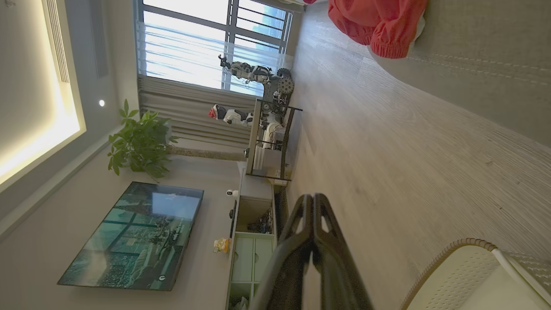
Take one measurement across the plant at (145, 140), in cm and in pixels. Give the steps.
True span ~ 77.2 cm
Endpoints: (110, 135), (170, 145)
Span in the image = sqrt((170 - 110)**2 + (145 - 135)**2) = 61 px
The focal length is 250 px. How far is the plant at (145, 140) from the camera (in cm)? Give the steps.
Distance = focal length * true span / span in the image = 250 * 77.2 / 61 = 316.4 cm
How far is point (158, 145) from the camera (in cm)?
314.4
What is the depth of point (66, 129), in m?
2.892
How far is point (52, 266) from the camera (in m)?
1.940
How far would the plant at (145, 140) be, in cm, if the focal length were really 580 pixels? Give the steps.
Distance = focal length * true span / span in the image = 580 * 77.2 / 61 = 734.0 cm
